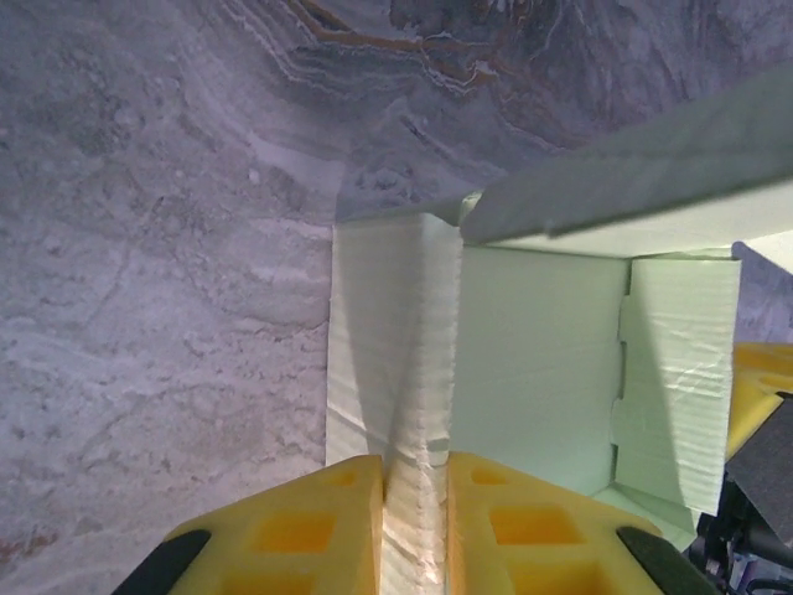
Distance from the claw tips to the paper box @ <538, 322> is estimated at 0.088 meters.
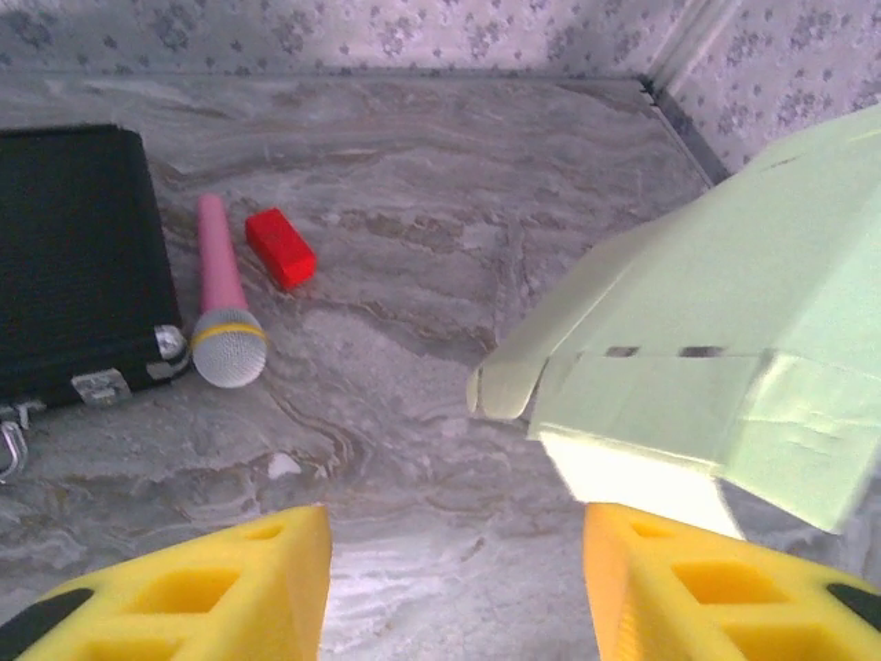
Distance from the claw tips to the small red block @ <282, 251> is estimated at 0.380 meters.
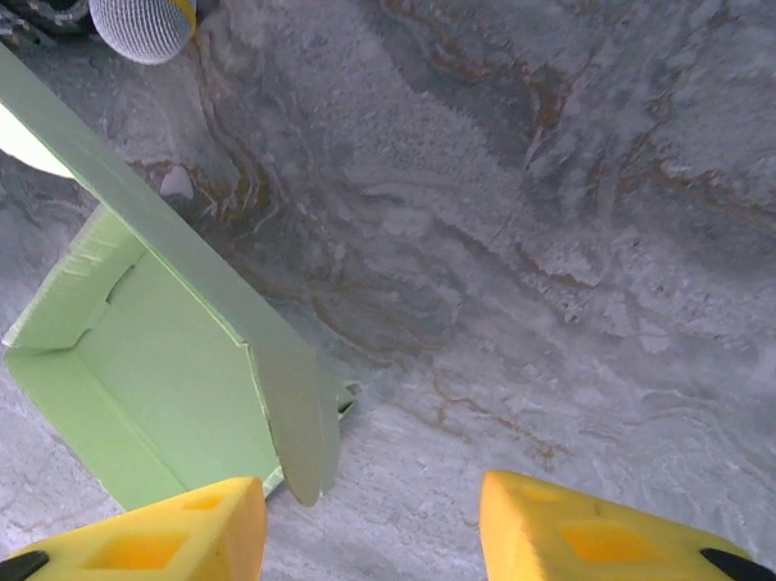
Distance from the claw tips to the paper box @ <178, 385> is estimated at 0.209 meters.
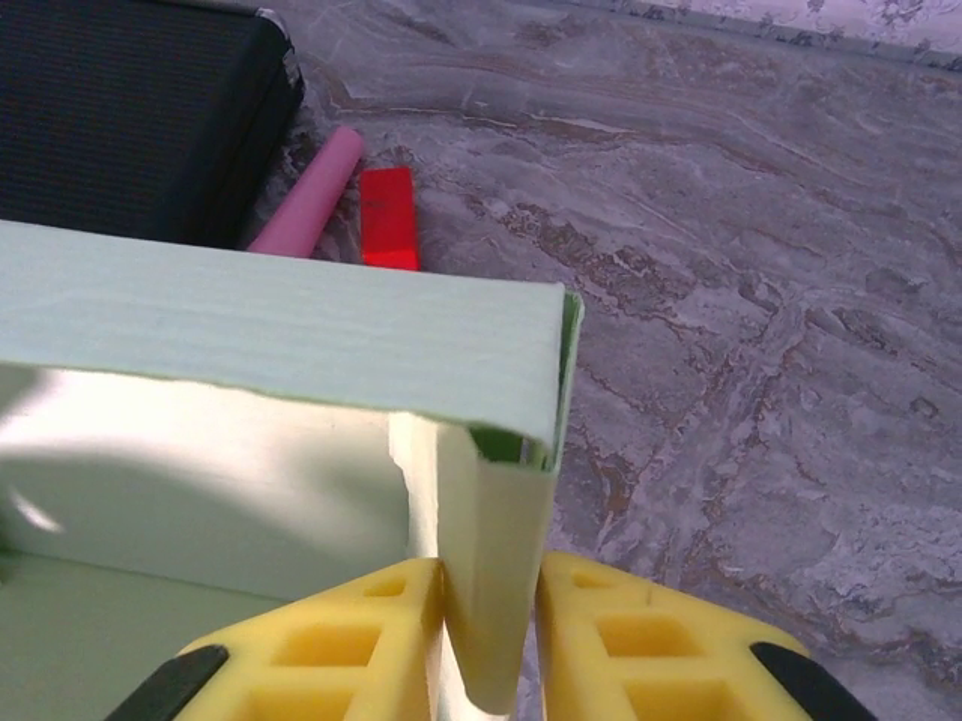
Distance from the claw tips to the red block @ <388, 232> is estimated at 0.260 meters.
